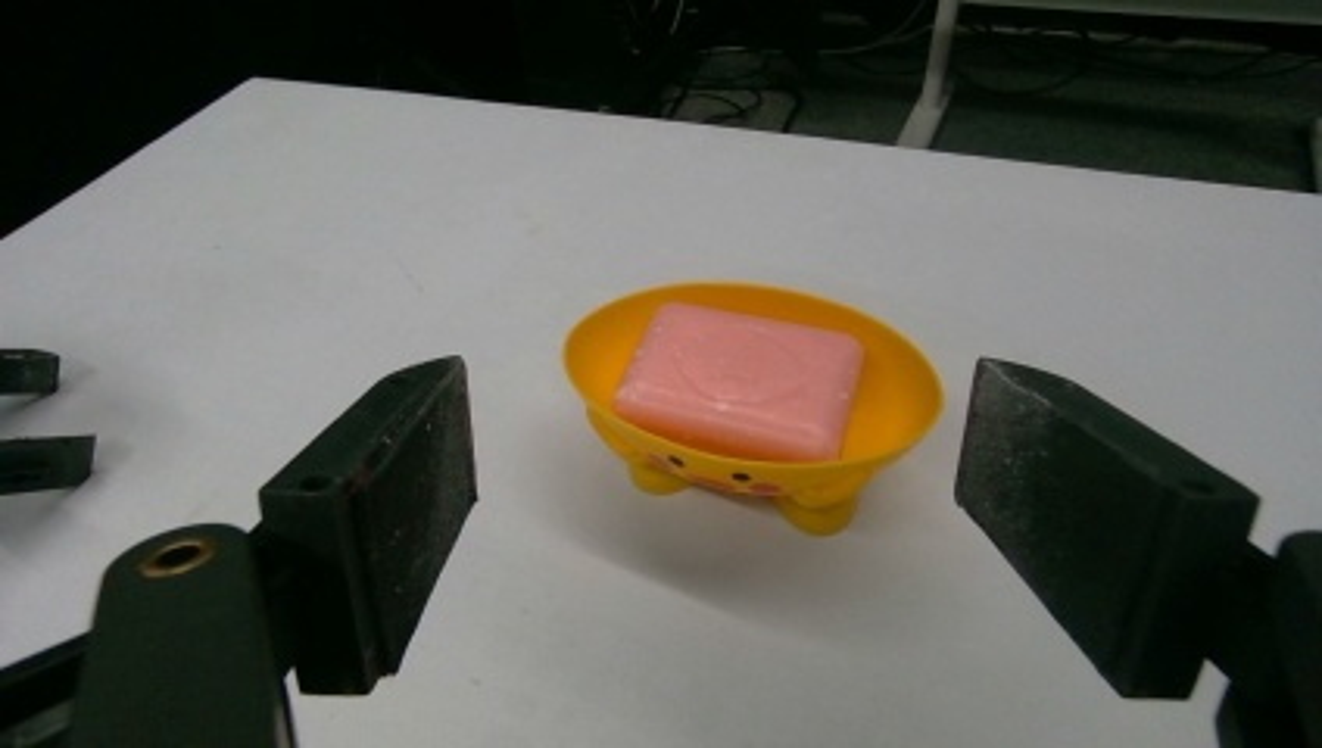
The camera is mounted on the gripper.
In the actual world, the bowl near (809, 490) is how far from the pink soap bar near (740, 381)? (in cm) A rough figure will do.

About 4 centimeters, straight-line.

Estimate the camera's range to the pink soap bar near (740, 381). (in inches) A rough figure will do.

It's roughly 9 inches from the lens.

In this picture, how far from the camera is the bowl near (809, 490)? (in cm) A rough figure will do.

Its depth is about 21 centimeters.

